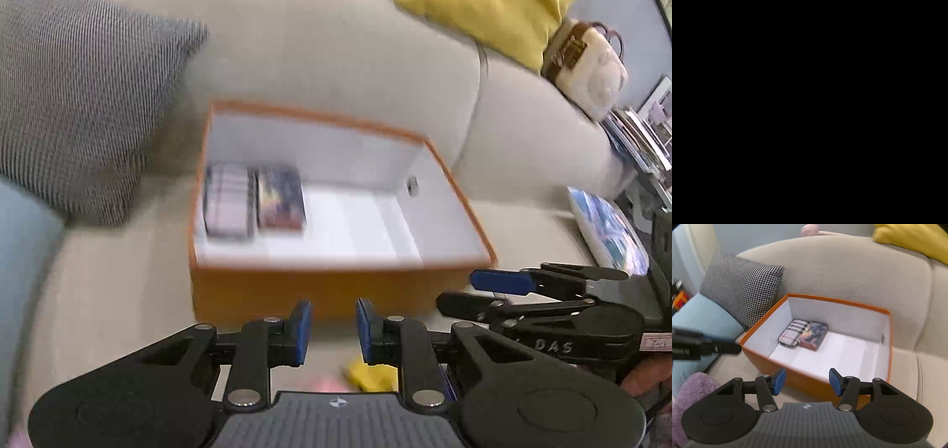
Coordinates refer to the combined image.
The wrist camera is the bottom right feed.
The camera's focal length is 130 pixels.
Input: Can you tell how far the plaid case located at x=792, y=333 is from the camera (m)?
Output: Around 0.360 m.
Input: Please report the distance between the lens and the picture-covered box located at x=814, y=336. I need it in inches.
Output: It's about 13.4 in away.
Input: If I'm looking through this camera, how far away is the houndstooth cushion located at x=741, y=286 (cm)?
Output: 35.6 cm.
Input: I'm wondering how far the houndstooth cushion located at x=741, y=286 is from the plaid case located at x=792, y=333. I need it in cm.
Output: ~23.9 cm
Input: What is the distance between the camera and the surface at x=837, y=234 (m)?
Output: Depth: 0.262 m.
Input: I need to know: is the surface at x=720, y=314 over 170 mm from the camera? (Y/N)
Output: Y
